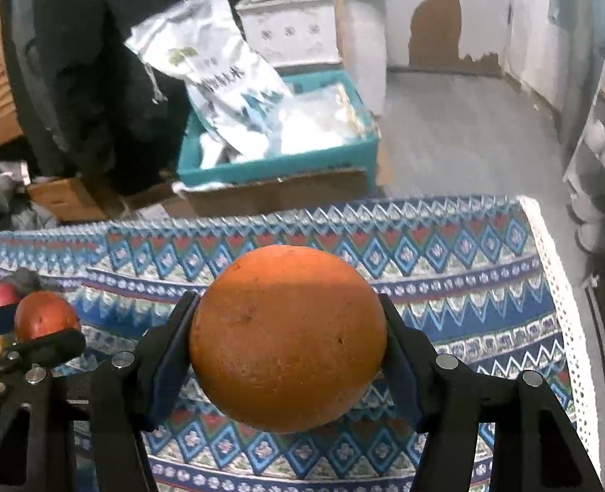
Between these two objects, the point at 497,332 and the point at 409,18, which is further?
the point at 409,18

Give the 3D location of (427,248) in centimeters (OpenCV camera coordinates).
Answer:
(14.5, 0.5, 34.5)

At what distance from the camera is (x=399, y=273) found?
340 millimetres

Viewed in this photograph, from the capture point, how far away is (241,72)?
559 mm

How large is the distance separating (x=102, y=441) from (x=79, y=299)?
0.368m

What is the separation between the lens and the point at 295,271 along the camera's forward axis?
3.47 inches

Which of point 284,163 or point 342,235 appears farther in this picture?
point 284,163

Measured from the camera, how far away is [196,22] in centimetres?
46.1

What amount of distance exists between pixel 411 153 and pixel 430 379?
105.8cm

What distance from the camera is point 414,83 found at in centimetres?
130.9

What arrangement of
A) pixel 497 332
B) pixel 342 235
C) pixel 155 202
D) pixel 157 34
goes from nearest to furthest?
pixel 497 332
pixel 342 235
pixel 157 34
pixel 155 202

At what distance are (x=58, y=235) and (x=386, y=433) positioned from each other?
1.799 feet

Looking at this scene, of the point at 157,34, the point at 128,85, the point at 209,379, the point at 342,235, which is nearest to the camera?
the point at 209,379

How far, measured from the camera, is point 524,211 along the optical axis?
0.328 m

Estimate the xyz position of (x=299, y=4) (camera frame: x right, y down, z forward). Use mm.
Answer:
(0, -510, 527)

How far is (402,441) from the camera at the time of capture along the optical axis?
0.783 ft

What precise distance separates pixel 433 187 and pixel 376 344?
92.4cm

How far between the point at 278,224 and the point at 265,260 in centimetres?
27.4

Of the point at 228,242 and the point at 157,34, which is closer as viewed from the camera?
the point at 228,242

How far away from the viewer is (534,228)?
312 millimetres

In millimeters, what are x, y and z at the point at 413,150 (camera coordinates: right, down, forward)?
(391, -326, 1016)

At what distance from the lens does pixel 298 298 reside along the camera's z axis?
8.2cm

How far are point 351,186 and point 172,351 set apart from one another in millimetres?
520
